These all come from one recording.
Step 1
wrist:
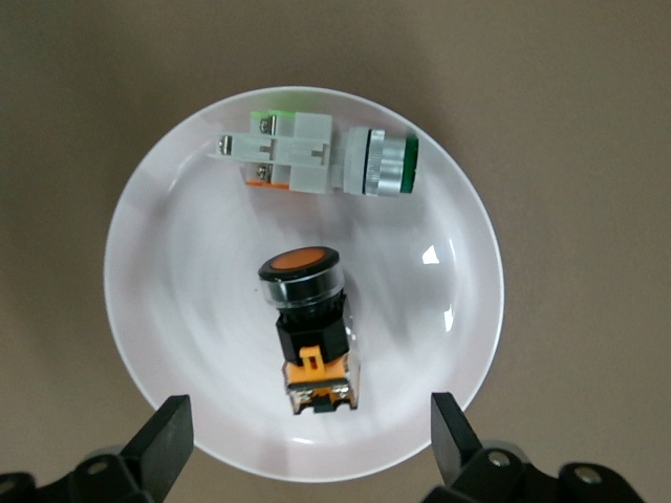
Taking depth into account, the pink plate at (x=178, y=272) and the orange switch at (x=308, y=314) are 3.2 inches apart.
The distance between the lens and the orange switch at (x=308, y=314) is 6.4 inches.
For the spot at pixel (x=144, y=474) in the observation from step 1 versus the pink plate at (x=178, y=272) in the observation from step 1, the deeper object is the pink plate at (x=178, y=272) in the observation from step 1.
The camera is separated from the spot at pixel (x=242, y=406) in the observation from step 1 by 8.4 inches.
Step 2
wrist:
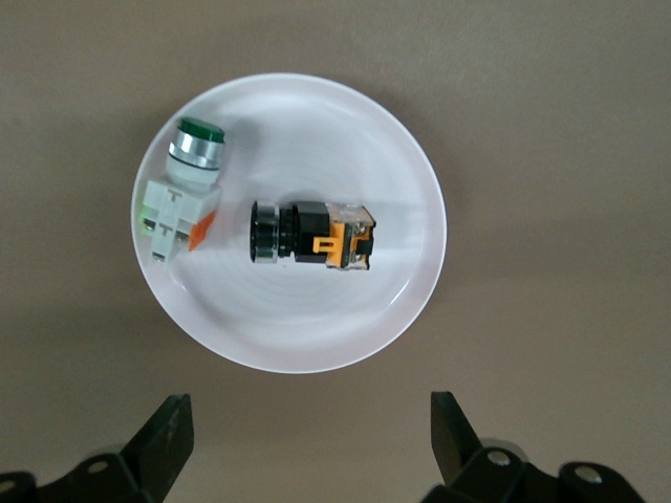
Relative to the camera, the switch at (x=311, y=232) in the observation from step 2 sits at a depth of 8.4 inches.
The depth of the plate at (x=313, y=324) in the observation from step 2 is 10.9 inches.
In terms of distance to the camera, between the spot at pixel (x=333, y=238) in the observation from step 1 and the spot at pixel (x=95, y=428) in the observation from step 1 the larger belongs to the spot at pixel (x=95, y=428) in the observation from step 1.
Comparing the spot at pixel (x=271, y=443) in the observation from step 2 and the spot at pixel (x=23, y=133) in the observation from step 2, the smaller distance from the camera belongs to the spot at pixel (x=23, y=133) in the observation from step 2.
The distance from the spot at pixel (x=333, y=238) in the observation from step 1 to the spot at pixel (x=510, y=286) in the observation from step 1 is 3.4 inches.
